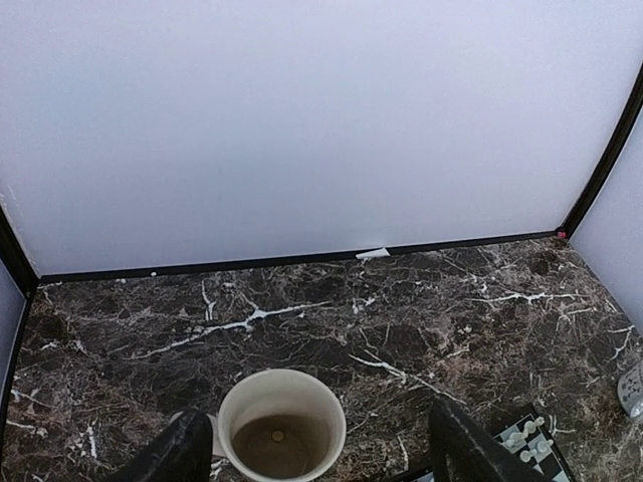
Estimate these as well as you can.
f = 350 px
the mug at (279, 424) approach depth from the fingertips	15 cm.
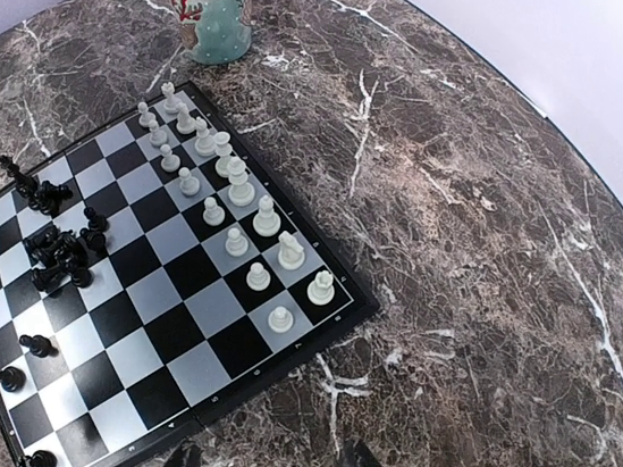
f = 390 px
the small black-and-light-grey chessboard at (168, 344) approach depth from the fingertips	14 cm.
